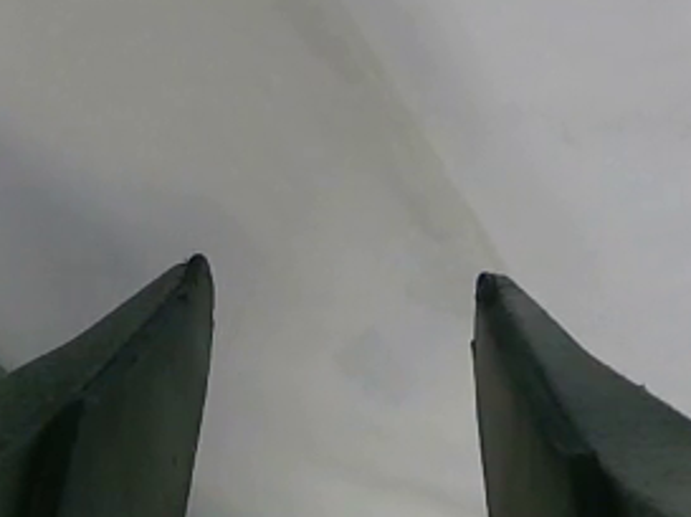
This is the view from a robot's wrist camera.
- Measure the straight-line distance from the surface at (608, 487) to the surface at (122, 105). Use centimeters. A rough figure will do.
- 17 centimeters
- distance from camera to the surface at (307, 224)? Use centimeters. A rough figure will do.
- 26 centimeters
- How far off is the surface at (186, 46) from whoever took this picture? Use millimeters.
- 227 millimeters
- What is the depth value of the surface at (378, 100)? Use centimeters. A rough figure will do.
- 26 centimeters
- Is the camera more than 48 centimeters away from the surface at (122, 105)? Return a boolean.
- false
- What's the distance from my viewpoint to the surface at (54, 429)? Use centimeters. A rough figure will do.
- 9 centimeters
